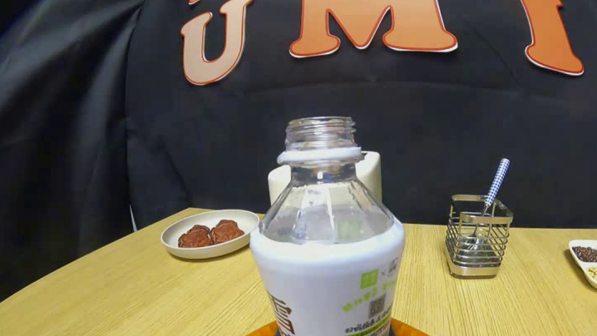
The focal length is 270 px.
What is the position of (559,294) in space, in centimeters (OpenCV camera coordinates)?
(30.4, 15.4, 17.1)

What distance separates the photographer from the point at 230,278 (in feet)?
1.106

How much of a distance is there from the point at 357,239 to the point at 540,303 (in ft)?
0.965

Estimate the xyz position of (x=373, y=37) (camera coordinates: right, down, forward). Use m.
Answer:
(0.130, -0.295, 0.455)

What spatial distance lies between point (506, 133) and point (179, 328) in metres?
0.598

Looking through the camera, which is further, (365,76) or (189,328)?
(365,76)

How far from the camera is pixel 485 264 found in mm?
252

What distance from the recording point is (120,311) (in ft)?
0.841

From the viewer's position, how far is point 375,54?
463 mm

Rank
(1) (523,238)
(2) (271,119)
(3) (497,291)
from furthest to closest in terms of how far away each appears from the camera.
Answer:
(2) (271,119)
(1) (523,238)
(3) (497,291)

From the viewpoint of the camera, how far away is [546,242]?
29.6cm

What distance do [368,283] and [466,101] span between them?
466 mm

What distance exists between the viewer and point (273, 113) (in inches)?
23.50

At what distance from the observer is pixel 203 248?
15.47 inches

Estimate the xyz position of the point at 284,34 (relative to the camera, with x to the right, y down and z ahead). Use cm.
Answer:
(-4.1, -34.5, 54.3)

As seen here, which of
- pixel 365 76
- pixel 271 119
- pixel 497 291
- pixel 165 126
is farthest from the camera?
pixel 165 126

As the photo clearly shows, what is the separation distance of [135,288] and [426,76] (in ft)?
2.041

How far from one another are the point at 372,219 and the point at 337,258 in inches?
0.77

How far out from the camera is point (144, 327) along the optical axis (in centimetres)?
22.8

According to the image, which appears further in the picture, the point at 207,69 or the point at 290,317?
the point at 207,69

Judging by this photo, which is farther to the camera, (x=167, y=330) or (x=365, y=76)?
(x=365, y=76)

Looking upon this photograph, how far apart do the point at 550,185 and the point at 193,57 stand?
94.4cm

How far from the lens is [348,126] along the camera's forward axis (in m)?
0.095
